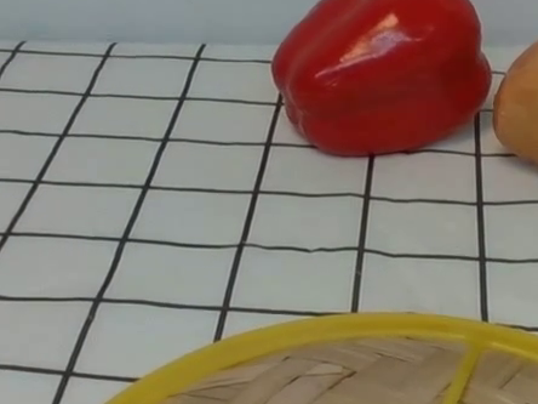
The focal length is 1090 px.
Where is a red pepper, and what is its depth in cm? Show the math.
Location: (383, 60)
Endpoints: (283, 103), (480, 24)
Span in the image = √((480 - 283)² + (103 - 24)²) = 212 px
True span ≈ 9.0 cm
Depth = focal length · true span / span in the image = 1090 · 9.0 / 212 = 46.3 cm
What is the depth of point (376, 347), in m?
0.366
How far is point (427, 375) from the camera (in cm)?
35.4
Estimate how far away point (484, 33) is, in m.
0.578
